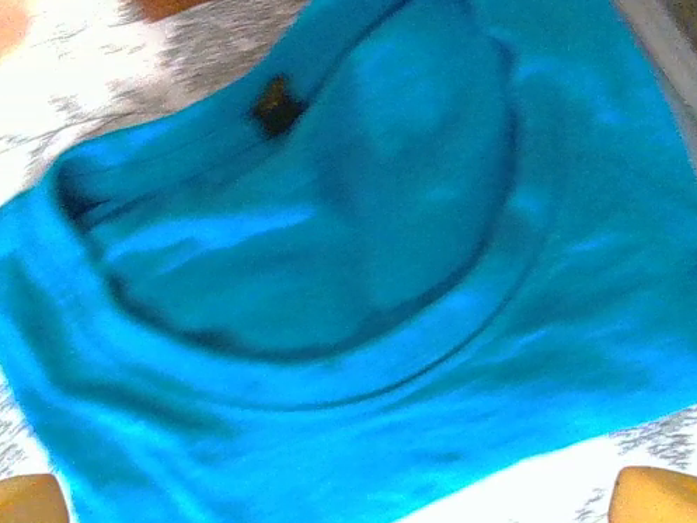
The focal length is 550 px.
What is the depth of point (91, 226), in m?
0.183
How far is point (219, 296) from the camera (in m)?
0.172
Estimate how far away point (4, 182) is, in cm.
22.3
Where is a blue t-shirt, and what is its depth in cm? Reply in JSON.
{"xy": [342, 320], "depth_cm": 16.4}
